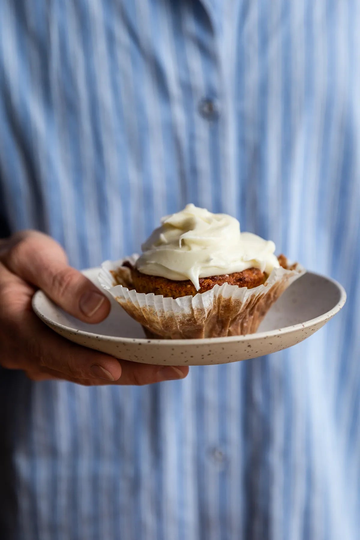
Next: overall length of the carrot muffin.
=> It's about 0.099m long.
What gripper opening do I need for the carrot muffin?
=> Somewhere near 0.066m.
What's the physical length of the swirl of frosting?
=> 0.067m end to end.
